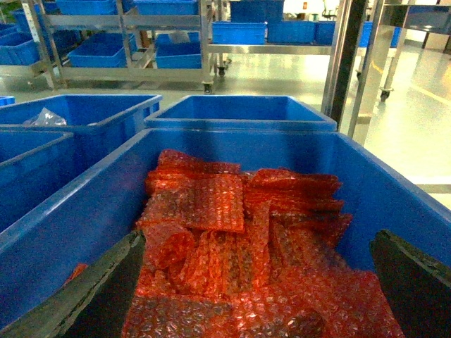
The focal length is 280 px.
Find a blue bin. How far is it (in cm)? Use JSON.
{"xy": [202, 112], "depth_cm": 93.5}
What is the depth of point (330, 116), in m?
0.761
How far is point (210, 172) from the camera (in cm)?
47.3
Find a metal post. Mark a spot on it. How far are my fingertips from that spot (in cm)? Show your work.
Where the fingertips would meet: pixel (255, 239), depth ≈ 10.1 cm
Metal post: pixel (348, 53), depth ≈ 67.8 cm
Forward = object depth − fingertip depth = 67.8 − 10.1 = 57.7 cm
Right of the fingertips ≈ 27.7 cm
Down from the fingertips ≈ -32.0 cm
Straight-line distance = √(forward² + right² + down²) = √(57.7² + 27.7² + (-32.0)²) = 71.6 cm
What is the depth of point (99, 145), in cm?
54.1
